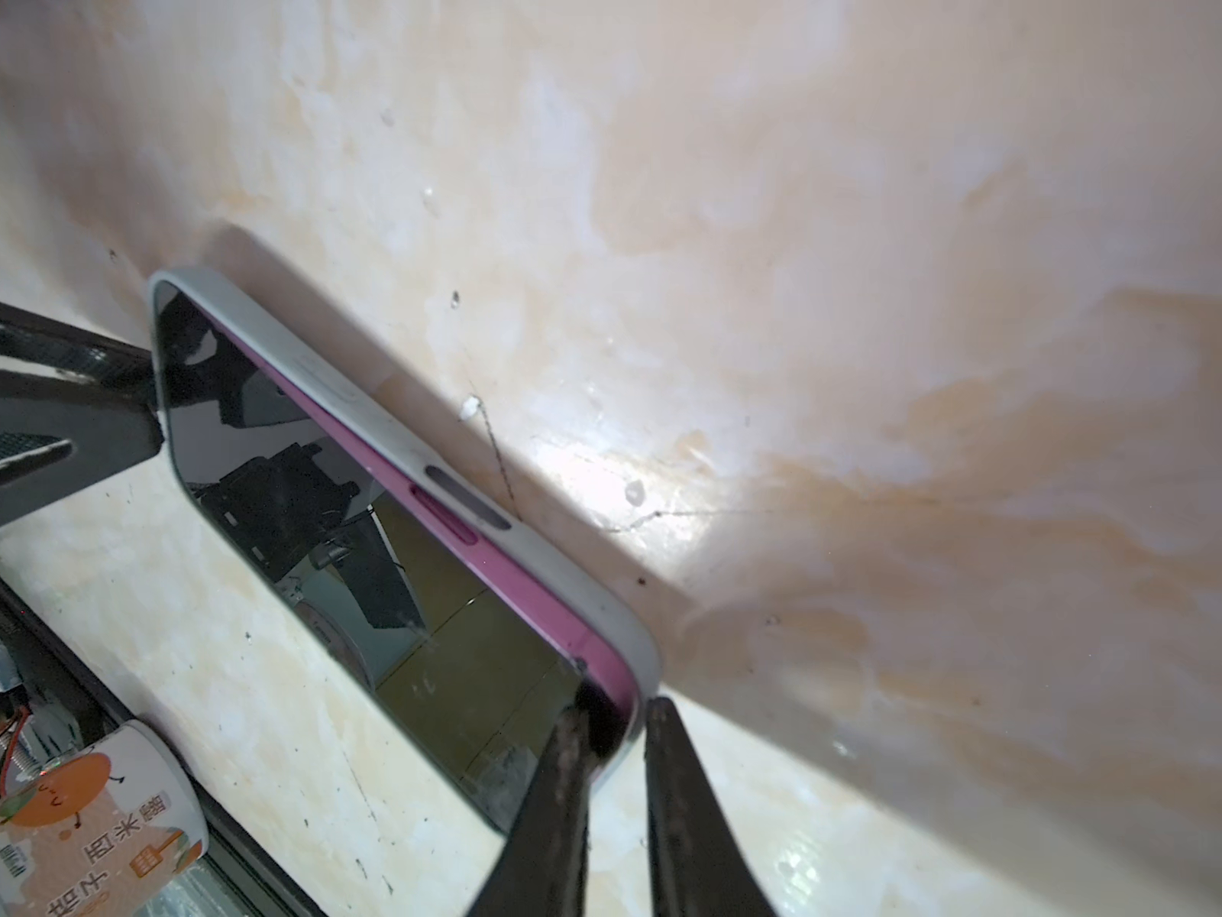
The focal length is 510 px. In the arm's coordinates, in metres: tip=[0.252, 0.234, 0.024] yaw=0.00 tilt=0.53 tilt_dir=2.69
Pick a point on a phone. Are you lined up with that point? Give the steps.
Phone: at (480, 635)
Where the gripper would land: (611, 725)
Offset right in the picture ≈ -0.033 m
Offset up in the picture ≈ 0.007 m
Picture right, in the arm's axes = (cos(yaw), sin(yaw)) = (cos(0.00), sin(0.00)) = (1.000, 0.000)
Picture up, in the arm's axes = (-sin(yaw), cos(yaw)) = (0.000, 1.000)
Move = offset right × picture right + offset up × picture up = -0.033 × (1.000, 0.000) + 0.007 × (0.000, 1.000) = (-0.033, 0.007) m
New position = tip + move = (0.252, 0.234) + (-0.033, 0.007) = (0.219, 0.241) m
Length of the move = √((-0.033)² + 0.007²) = 0.034 m
Lined up (within 0.02 m)? 0.034 ≥ 0.02, so no
